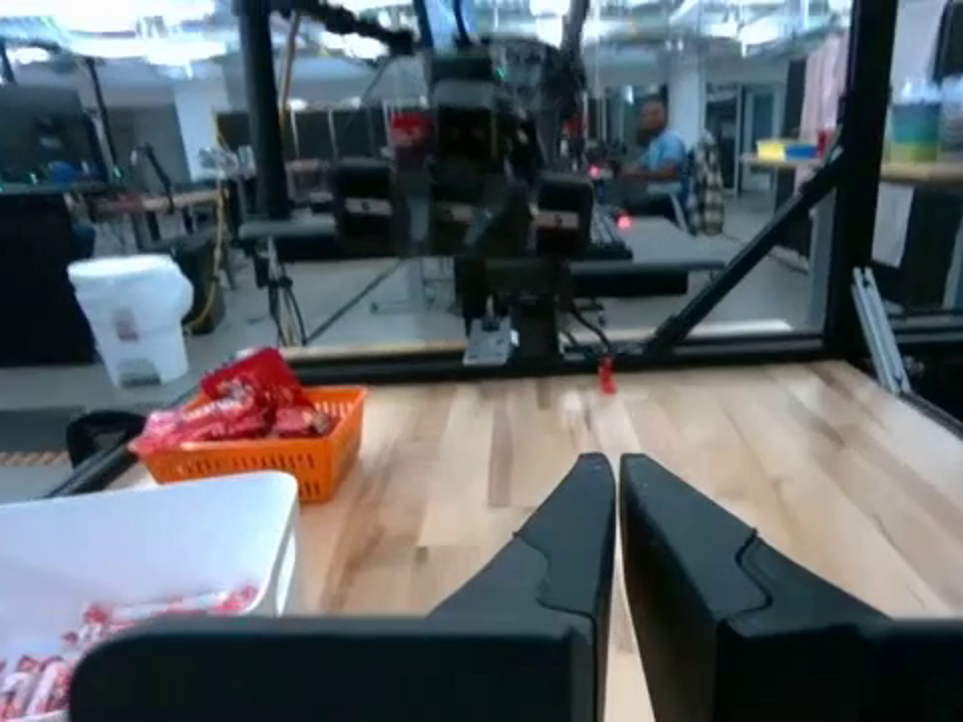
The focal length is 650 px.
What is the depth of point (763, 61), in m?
4.19
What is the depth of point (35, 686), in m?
0.31
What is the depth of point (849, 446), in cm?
55.2
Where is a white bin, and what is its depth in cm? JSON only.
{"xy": [135, 291], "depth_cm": 325.7}
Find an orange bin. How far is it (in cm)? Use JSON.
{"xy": [317, 460], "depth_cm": 47.9}
